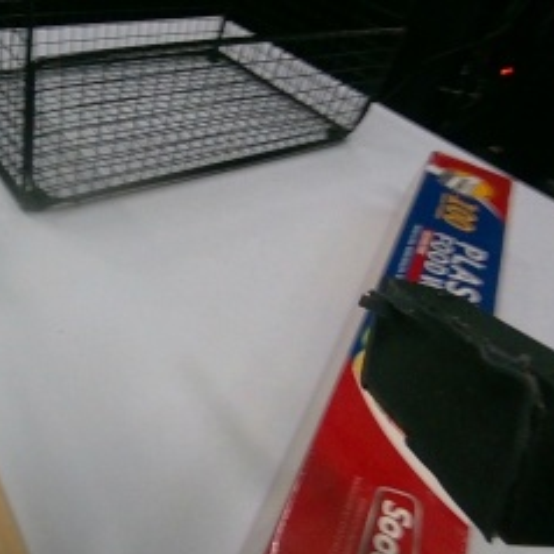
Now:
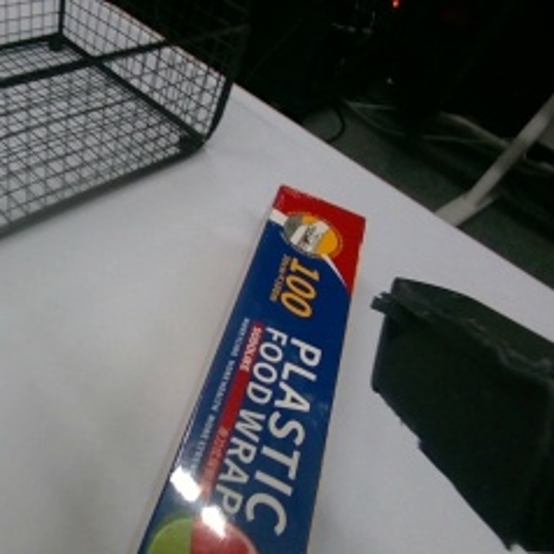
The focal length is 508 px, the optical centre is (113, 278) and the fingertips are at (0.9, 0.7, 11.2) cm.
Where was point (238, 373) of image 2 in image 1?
[415, 256]
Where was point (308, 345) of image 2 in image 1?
[473, 247]
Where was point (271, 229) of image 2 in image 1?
[427, 177]
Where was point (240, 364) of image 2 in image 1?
[417, 249]
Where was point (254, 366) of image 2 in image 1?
[428, 253]
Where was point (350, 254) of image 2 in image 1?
[501, 200]
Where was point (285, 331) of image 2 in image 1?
[451, 236]
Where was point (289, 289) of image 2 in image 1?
[450, 213]
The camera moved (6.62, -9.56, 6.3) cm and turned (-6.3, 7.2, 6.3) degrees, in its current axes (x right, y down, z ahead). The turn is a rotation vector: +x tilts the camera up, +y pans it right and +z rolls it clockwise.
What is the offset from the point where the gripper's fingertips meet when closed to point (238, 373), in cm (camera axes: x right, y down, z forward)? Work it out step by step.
Match in image 1: (415, 256)
Lens distortion: small
Corrected for the turn = (415, 256) rotated by (6.3, -7.2, -6.3) degrees = (331, 175)
Shift in y = 175 - 373 = -198 px
Pixels from centre = 175 - 278 = -103 px
Depth = (focal length * move down - pixels from centre * move ahead) / shift = (508 * (-9.56) - (-103) * 6.3) / (-198) = (-4856.48 - (-648.9)) / (-198) = -4207.58 / (-198) = 21.3 cm
Right of the camera = (x - centre x) * depth / focal length = (238 - 113) * 21.3 / 508 = 5.2 cm
Down from the camera = (y - centre y) * depth / focal length = (373 - 278) * 21.3 / 508 = 4.0 cm
From the fingertips = (right, down, depth) - fingertips = (5.2, 4.0, 21.3) - (0.9, 0.7, 11.2) = (4.3, 3.3, 10.1) cm
Between the fingers? no
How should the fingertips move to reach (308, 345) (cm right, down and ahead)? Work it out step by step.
Match in image 1: (473, 247)
Lens distortion: small
Corrected for the turn = (473, 247) rotated by (6.3, -7.2, -6.3) degrees = (381, 161)
Shift in y = 161 - 345 = -184 px
Pixels from centre = 161 - 278 = -117 px
Depth = (focal length * move down - pixels from centre * move ahead) / shift = (508 * (-9.56) - (-117) * 6.3) / (-184) = (-4856.48 - (-737.1)) / (-184) = -4119.38 / (-184) = 22.4 cm
Right of the camera = (x - centre x) * depth / focal length = (308 - 113) * 22.4 / 508 = 8.6 cm
Down from the camera = (y - centre y) * depth / focal length = (345 - 278) * 22.4 / 508 = 3.0 cm
From the fingertips = (right, down, depth) - fingertips = (8.6, 3.0, 22.4) - (0.9, 0.7, 11.2) = (7.7, 2.3, 11.2) cm
Between the fingers? no
